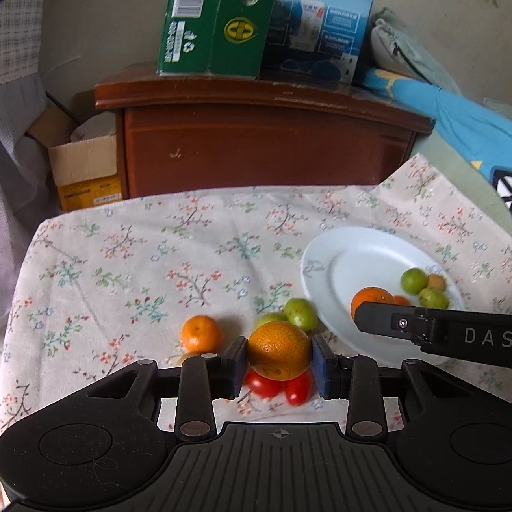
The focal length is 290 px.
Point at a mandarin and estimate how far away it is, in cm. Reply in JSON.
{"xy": [201, 333], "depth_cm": 21.4}
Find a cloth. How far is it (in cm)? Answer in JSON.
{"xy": [143, 256], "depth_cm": 29.1}
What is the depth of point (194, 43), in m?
0.230
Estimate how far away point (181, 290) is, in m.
0.270
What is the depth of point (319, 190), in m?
0.440
